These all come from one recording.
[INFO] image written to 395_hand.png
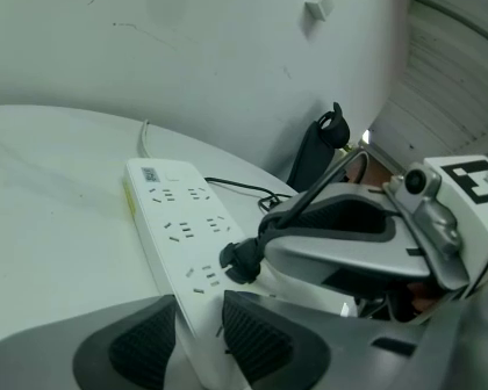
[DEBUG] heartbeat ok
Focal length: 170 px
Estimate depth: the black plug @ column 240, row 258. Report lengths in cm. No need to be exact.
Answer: 14 centimetres
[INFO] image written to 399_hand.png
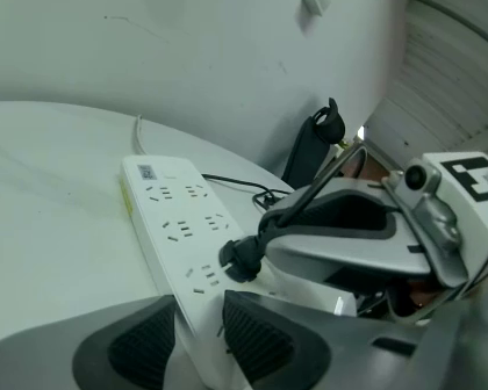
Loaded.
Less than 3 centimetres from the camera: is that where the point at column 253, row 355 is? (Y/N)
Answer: N
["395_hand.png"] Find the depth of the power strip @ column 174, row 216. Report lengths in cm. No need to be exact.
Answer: 14 centimetres
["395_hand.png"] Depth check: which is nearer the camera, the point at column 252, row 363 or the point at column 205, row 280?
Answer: the point at column 252, row 363
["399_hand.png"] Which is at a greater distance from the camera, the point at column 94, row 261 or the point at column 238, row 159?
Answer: the point at column 238, row 159
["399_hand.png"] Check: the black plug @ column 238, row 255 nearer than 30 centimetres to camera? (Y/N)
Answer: Y
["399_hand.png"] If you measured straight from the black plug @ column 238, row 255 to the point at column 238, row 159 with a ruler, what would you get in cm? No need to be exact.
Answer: 40 centimetres
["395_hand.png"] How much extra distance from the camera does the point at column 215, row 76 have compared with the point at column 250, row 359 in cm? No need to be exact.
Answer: 34 centimetres
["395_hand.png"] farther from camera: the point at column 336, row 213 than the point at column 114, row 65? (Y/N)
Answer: N
